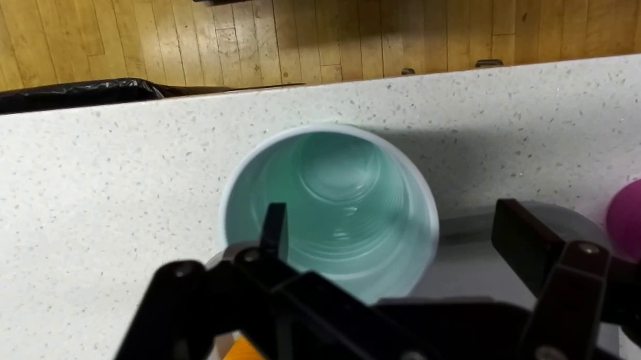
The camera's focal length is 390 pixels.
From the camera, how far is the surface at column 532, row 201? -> I'd say 27.0 cm.
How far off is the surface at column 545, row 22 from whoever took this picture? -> Roughly 104.5 cm from the viewpoint.
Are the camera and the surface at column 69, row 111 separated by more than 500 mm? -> no
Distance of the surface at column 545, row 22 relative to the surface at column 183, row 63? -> Roughly 102.3 cm.
